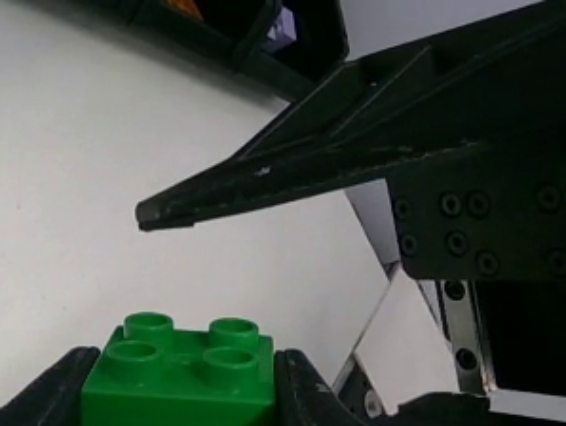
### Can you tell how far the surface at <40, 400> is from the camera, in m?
about 0.107m

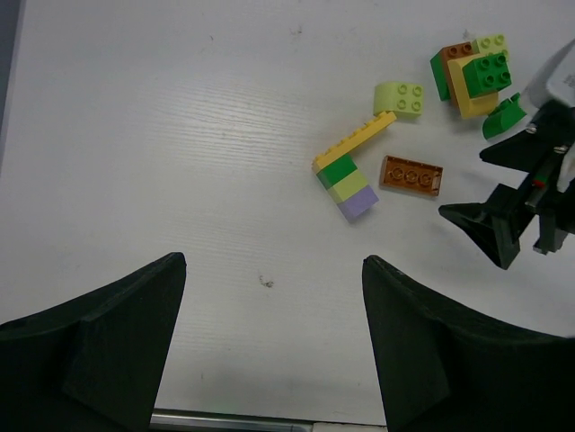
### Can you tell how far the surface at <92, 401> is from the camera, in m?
about 0.079m

